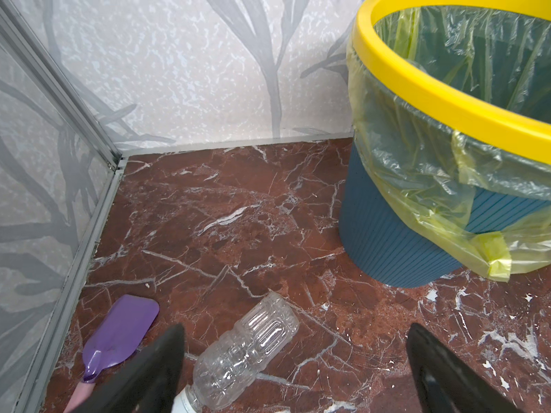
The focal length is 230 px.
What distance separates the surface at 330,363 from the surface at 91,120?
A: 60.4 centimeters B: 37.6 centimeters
A

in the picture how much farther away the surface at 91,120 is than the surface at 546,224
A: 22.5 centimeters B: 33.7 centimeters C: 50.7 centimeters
B

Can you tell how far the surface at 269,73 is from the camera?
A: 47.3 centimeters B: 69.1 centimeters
A

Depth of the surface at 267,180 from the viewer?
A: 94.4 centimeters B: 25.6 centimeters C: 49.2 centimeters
C

